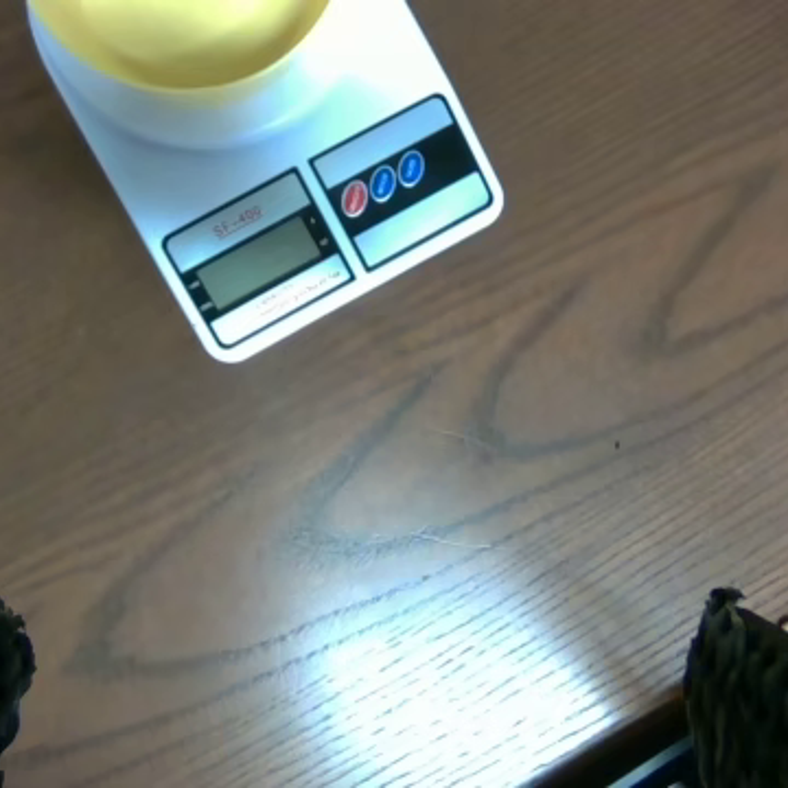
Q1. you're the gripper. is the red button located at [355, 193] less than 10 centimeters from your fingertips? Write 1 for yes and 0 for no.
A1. 0

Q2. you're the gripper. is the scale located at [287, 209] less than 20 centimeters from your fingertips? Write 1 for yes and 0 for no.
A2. 0

